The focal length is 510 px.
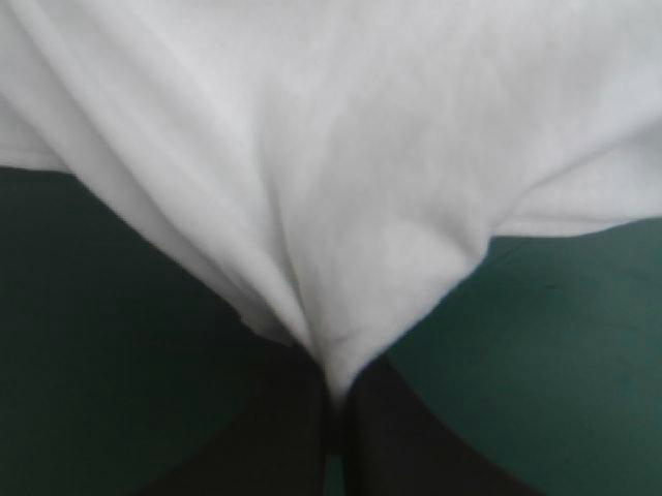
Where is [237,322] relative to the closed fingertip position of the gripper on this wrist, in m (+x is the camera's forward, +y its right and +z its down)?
(-0.004, -0.023, -0.009)

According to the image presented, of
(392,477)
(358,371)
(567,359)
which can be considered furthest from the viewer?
(567,359)

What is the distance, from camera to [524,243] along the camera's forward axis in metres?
0.111

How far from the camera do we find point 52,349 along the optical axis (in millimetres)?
123

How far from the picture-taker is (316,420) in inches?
3.10

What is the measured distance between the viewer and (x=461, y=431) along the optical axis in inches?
4.89

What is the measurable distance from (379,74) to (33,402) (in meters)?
0.114

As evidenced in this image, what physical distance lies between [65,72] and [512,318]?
10.6 centimetres

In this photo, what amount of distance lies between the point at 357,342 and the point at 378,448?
0.035 meters

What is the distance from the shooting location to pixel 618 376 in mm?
118

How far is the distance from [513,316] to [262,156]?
0.066m

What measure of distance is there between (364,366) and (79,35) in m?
0.083

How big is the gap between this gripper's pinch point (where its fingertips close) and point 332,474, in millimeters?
30

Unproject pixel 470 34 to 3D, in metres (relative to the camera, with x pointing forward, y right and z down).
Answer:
(0.102, 0.028, -0.037)

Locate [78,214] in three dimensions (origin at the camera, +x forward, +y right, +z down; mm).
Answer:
(113, -55, -2)

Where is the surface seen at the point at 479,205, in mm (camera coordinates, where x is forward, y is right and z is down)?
(104, 30, -4)

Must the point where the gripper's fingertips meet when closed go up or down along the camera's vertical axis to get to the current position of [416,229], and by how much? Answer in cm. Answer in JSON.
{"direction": "up", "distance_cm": 3.1}

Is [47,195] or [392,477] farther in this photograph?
[47,195]

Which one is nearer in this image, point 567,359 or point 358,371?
point 358,371

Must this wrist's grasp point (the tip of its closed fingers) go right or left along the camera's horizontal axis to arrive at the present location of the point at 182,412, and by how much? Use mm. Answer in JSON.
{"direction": "left", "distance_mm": 37}

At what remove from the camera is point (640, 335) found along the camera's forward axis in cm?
11.5

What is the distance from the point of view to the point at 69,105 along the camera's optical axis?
103 mm

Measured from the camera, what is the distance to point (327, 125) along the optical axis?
0.104 meters

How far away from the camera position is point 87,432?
128 millimetres

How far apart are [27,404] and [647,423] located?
0.149 meters

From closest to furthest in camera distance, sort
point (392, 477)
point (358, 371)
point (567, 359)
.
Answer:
point (392, 477) < point (358, 371) < point (567, 359)
